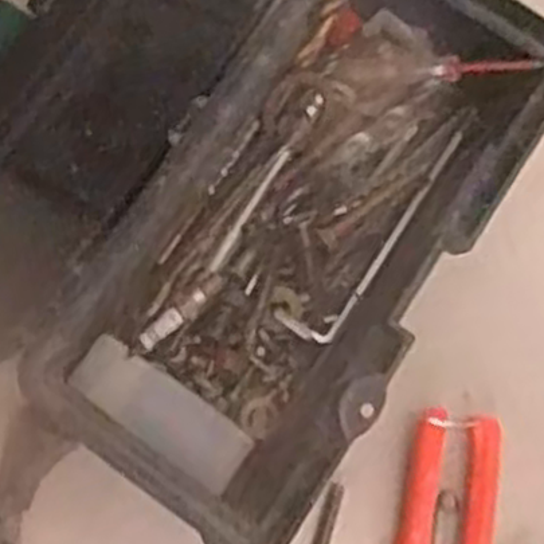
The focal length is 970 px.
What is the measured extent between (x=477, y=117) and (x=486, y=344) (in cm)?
12.7

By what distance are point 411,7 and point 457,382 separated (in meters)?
0.212

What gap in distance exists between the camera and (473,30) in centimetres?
56.2

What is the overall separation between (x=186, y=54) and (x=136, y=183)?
0.274ft

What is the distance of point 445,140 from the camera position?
0.560 meters

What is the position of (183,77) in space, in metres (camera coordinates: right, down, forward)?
(-0.046, -0.102, 0.498)

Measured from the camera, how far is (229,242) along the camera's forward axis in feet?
1.744

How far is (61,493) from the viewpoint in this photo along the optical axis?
0.524m

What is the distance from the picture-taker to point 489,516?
0.546 metres

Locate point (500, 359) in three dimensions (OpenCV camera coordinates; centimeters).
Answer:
(12.5, 4.6, 57.4)

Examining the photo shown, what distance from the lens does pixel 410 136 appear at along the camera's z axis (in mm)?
562

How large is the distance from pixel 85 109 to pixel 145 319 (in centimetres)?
11.7

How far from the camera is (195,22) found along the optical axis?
0.514 meters

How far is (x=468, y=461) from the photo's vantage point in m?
0.552

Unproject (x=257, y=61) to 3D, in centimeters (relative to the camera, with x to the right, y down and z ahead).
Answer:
(-0.7, -10.8, 49.0)

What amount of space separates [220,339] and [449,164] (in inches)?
6.34

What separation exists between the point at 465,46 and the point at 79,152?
234mm

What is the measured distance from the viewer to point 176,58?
506mm
